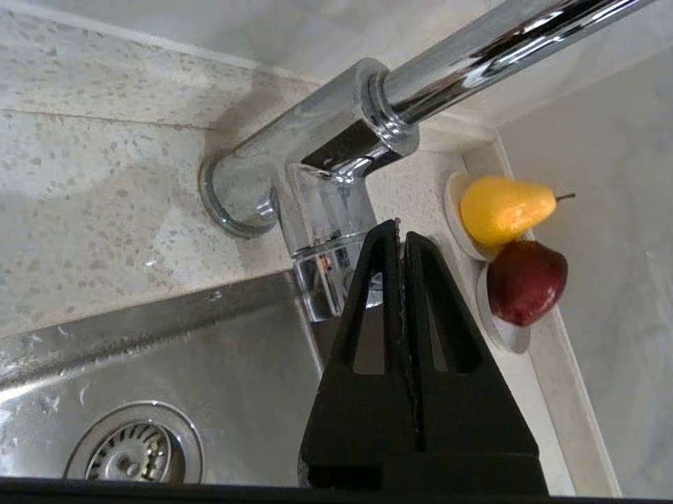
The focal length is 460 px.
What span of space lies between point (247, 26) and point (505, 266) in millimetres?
359

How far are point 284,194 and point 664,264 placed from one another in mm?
428

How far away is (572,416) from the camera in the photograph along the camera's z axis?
0.51 metres

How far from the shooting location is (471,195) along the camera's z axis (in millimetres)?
493

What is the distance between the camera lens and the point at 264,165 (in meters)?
0.24

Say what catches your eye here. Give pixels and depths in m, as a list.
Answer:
- fruit dish [498,329]: 0.476 m

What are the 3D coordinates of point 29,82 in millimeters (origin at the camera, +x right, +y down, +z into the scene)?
(-119, -66, 180)

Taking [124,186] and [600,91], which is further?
[600,91]

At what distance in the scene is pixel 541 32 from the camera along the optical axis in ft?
0.55

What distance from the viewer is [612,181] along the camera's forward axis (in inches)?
18.73

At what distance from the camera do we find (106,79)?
0.643ft

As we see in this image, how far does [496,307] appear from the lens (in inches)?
18.40

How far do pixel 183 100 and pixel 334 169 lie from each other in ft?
0.28

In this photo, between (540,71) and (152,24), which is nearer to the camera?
(152,24)

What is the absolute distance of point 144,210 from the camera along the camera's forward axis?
0.735 ft

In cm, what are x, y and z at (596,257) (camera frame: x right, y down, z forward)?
(28.9, 0.6, 49.2)

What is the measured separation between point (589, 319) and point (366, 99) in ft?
1.40
